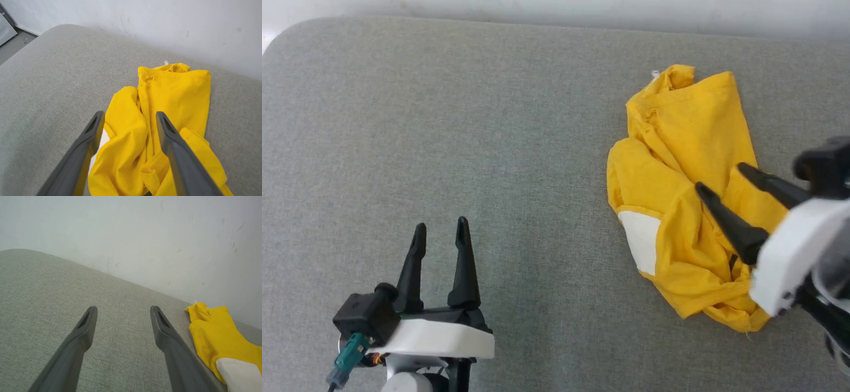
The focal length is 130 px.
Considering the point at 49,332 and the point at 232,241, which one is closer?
the point at 49,332

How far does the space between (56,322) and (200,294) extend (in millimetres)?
551

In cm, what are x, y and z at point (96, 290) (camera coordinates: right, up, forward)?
(-7.9, 0.8, 31.1)

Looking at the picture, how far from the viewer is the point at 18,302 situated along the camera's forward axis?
0.703 ft

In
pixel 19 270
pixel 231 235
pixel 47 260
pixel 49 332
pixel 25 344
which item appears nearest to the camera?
pixel 25 344

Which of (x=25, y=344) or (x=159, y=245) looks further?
(x=159, y=245)

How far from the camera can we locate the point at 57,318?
213 mm

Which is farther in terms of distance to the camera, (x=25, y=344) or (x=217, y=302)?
(x=217, y=302)

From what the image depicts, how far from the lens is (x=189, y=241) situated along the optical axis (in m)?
0.473

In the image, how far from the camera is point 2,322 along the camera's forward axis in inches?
7.14

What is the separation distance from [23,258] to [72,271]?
13.3cm

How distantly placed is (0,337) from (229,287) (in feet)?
2.231

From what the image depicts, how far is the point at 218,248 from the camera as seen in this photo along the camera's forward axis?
47.3cm

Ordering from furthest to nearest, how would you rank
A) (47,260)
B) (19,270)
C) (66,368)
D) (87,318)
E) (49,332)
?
(47,260)
(19,270)
(49,332)
(87,318)
(66,368)

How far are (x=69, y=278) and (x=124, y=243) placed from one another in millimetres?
267

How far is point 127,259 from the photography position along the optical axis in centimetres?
53.1

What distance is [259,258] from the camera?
1.552 feet

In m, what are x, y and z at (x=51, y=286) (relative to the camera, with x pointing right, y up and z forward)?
(-0.161, 0.016, 0.274)

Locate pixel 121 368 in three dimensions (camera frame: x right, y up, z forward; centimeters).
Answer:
(-1.2, -9.9, 18.2)

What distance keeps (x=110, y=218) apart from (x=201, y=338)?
450 millimetres

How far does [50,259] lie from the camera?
39.5 cm

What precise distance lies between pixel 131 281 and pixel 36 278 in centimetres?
36.2

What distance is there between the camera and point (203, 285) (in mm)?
552
